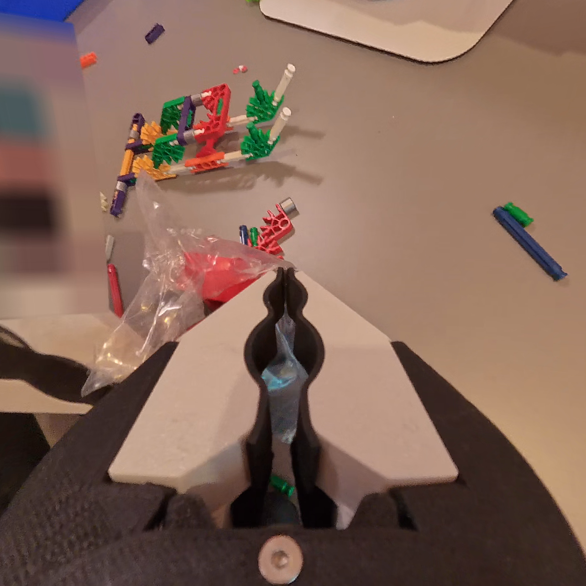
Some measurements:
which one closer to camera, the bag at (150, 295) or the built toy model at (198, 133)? The bag.
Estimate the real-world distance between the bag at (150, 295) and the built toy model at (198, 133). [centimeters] Around 19.0 cm.
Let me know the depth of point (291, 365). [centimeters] About 17.3 cm from the camera.
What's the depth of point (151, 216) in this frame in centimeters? Point (151, 216) sits about 16.9 cm away.
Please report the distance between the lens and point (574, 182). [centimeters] 22.5 cm.
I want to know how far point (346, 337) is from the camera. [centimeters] It's roughly 9.6 cm from the lens.
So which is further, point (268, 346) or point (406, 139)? Point (406, 139) lies farther out.
